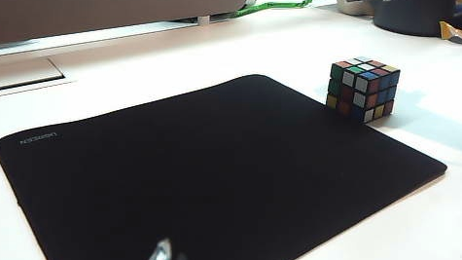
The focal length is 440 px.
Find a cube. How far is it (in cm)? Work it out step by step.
Pixel: (362, 84)
Endpoints: (329, 82), (393, 96)
Apparent size = √((393 − 329)² + (96 − 82)²) = 66 px
Actual size ≈ 7.6 cm
Depth = focal length × actual size ÷ apparent size = 440 × 7.6 ÷ 66 = 50.7 cm
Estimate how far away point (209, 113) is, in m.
0.53
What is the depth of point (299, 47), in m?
0.77
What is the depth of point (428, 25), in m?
0.84
